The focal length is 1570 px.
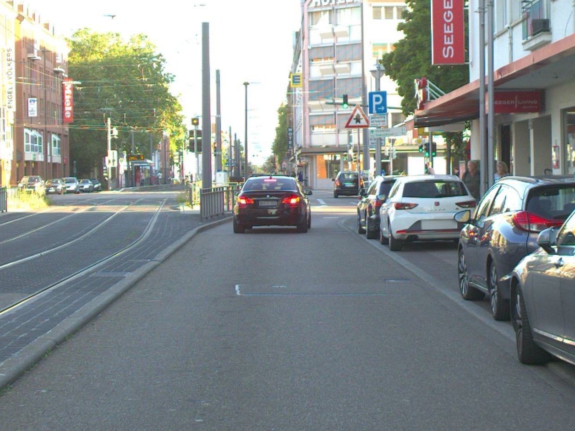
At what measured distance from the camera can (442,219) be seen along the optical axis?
29392 millimetres

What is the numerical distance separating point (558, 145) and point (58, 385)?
1117 inches

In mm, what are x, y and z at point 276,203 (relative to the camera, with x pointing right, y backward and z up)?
(-289, -39124, 290)

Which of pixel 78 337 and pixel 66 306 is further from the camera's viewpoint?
pixel 66 306

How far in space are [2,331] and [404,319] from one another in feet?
14.5

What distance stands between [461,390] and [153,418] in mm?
2416

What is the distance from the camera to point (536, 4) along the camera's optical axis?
4142 centimetres

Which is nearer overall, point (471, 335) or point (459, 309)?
point (471, 335)

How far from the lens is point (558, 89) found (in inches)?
1416

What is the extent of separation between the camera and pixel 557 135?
38469 millimetres

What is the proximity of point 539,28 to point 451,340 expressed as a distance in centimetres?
2581

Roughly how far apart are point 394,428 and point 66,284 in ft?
38.9

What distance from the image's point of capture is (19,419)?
9857 mm

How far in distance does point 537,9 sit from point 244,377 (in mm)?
31076

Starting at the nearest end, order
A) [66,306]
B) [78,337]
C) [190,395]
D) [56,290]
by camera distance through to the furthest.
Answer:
[190,395]
[78,337]
[66,306]
[56,290]

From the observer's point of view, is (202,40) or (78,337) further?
(202,40)

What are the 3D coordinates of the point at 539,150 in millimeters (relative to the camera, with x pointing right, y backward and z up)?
(6674, -41459, 1694)

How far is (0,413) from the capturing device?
10.00 m

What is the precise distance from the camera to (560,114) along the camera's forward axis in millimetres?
36707

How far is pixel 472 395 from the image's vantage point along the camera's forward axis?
36.2ft

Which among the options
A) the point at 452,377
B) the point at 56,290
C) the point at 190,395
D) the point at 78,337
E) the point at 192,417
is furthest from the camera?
the point at 56,290

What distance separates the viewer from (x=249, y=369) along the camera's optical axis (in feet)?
40.5

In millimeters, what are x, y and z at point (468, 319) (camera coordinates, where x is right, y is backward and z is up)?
(1921, -16725, -1106)
